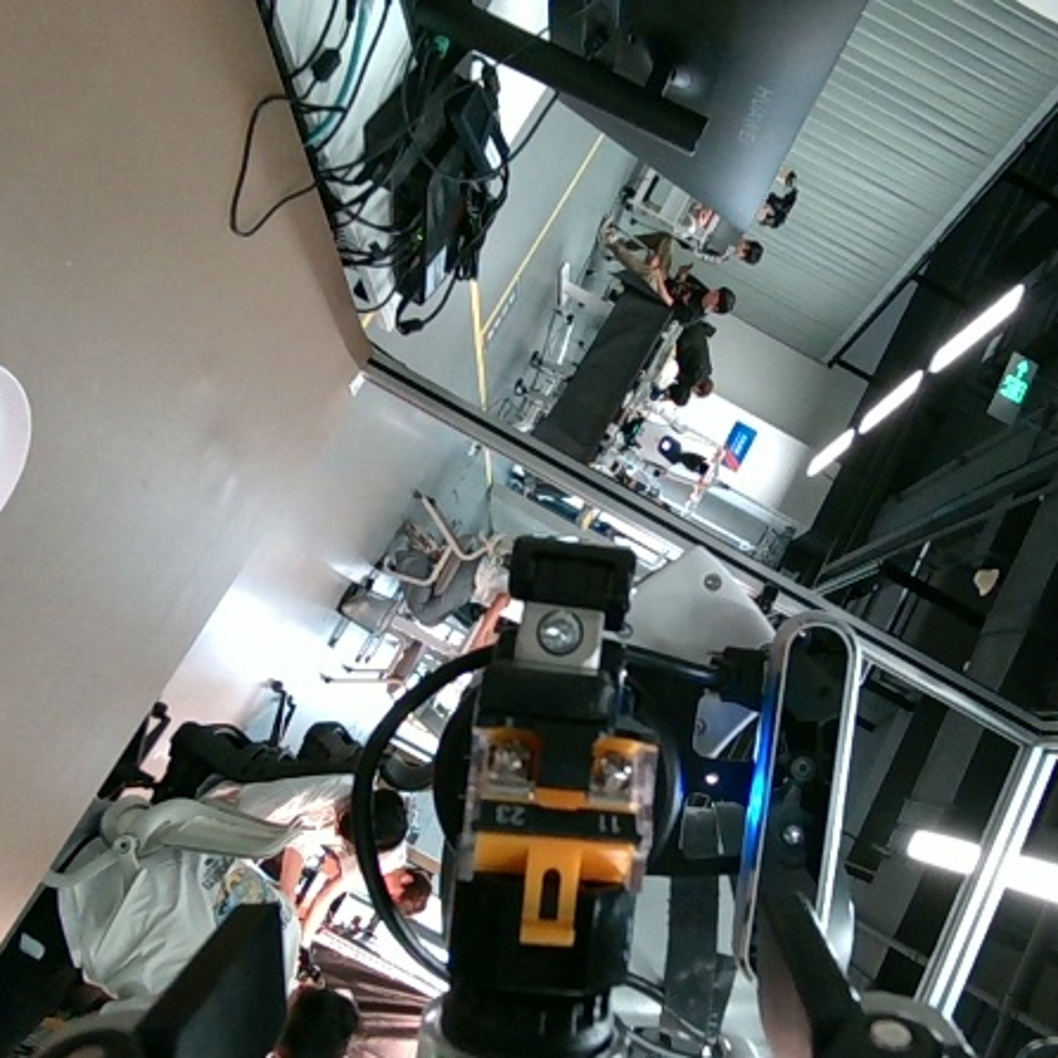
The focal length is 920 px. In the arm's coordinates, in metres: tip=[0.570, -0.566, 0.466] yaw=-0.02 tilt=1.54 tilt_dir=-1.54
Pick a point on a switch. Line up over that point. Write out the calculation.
Switch: pixel (551, 831)
Where the gripper would land: left of the image
Error right in the image ≈ 0.009 m
Error up in the image ≈ -0.032 m
Image right, in the arm's axes = (cos(yaw), sin(yaw)) = (cos(-0.02), sin(-0.02)) = (1.000, -0.020)
Image up, in the arm's axes = (-sin(yaw), cos(yaw)) = (0.020, 1.000)
Move = error right * image right + error up * image up = 0.009 * (1.000, -0.020) + (-0.032) * (0.020, 1.000) = (0.008, -0.032) m
Target = tip + move = (0.570, -0.566) + (0.008, -0.032) = (0.578, -0.598) m
Distance to move = sqrt(0.008^2 + (-0.032)^2) = 0.033 m
Lined up before moving (within 0.02 m)? 0.033 >= 0.02, so no
